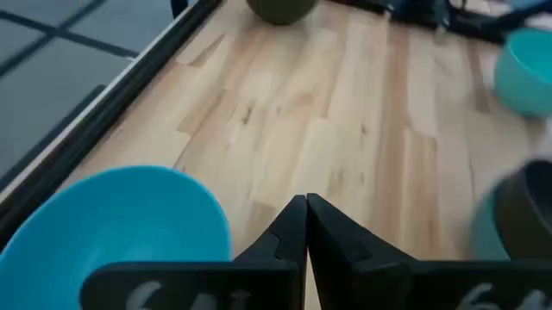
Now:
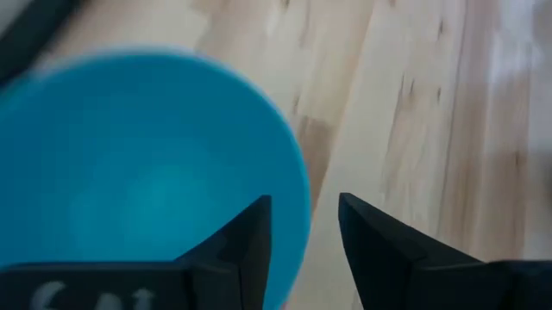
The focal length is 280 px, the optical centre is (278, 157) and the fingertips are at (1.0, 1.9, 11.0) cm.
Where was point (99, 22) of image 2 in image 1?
[109, 149]
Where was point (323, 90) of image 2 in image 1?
[269, 182]
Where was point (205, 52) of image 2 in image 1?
[183, 163]
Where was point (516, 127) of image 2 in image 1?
[427, 198]
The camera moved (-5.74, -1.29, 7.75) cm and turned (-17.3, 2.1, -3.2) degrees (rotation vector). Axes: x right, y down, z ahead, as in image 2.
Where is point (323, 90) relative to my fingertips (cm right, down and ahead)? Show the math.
In image 1: (269, 182)
Lens distortion: small
Corrected for the turn = (269, 182) rotated by (17.3, -2.1, 3.2) degrees = (259, 96)
Shift in x = 259 - 323 = -64 px
Pixels from centre = 259 - 278 = -19 px
Depth = (focal length * move right - pixels from centre * move ahead) / shift = (280 * (-5.74) - (-19) * 7.75) / (-64) = (-1607.2 - (-147.25)) / (-64) = -1459.95 / (-64) = 22.8 cm
Right of the camera = (x - centre x) * depth / focal length = (323 - 278) * 22.8 / 280 = 3.7 cm
Down from the camera = (y - centre y) * depth / focal length = (90 - 157) * 22.8 / 280 = -5.5 cm
Offset = (right, down, depth) - fingertips = (3.7, -5.5, 22.8) - (1.0, 1.9, 11.0) = (2.7, -7.4, 11.8) cm
Between the fingers? no
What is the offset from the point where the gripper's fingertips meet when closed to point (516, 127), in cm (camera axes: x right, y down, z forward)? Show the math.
In image 1: (427, 198)
Lens distortion: small
Corrected for the turn = (427, 198) rotated by (17.3, -2.1, 3.2) degrees = (414, 121)
Shift in x = 414 - 516 = -102 px
Pixels from centre = 414 - 278 = 136 px
Depth = (focal length * move right - pixels from centre * move ahead) / shift = (280 * (-5.74) - 136 * 7.75) / (-102) = (-1607.2 - 1054) / (-102) = -2661.2 / (-102) = 26.1 cm
Right of the camera: about 22.4 cm
Down from the camera: about -2.8 cm
Offset = (right, down, depth) - fingertips = (22.4, -2.8, 26.1) - (1.0, 1.9, 11.0) = (21.4, -4.7, 15.1) cm
Between the fingers? no
